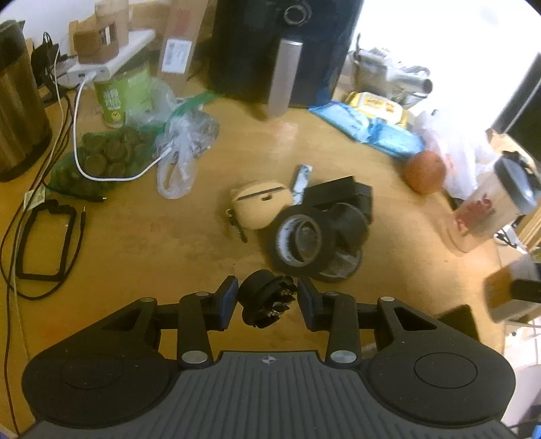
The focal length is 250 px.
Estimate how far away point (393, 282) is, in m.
0.289
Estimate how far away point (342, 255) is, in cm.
24.7
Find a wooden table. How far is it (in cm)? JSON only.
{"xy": [135, 236], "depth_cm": 25.7}
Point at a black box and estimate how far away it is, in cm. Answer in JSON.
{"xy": [338, 191], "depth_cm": 29.6}
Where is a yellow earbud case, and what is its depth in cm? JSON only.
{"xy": [260, 206], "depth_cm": 26.3}
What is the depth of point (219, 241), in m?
0.276
